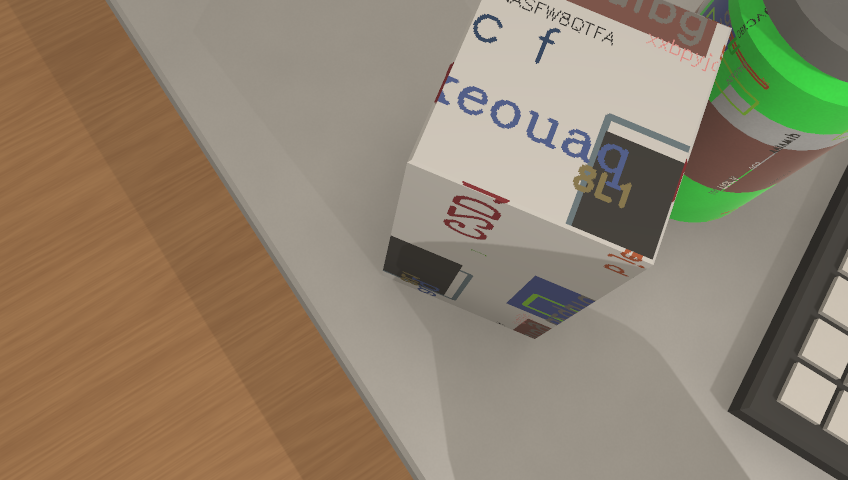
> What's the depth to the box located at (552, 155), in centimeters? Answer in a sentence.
The z-distance from the camera to the box located at (552, 155) is 19.6 cm.
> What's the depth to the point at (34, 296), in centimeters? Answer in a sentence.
The z-distance from the camera to the point at (34, 296) is 106.2 cm.
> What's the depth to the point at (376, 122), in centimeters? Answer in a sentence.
The z-distance from the camera to the point at (376, 122) is 32.6 cm.
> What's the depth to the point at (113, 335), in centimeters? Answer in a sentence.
The z-distance from the camera to the point at (113, 335) is 105.9 cm.
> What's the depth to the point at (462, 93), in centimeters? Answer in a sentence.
The z-distance from the camera to the point at (462, 93) is 19.8 cm.
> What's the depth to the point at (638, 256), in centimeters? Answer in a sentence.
The z-distance from the camera to the point at (638, 256) is 19.2 cm.
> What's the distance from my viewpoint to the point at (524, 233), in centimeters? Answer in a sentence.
The point at (524, 233) sits 20.6 cm from the camera.
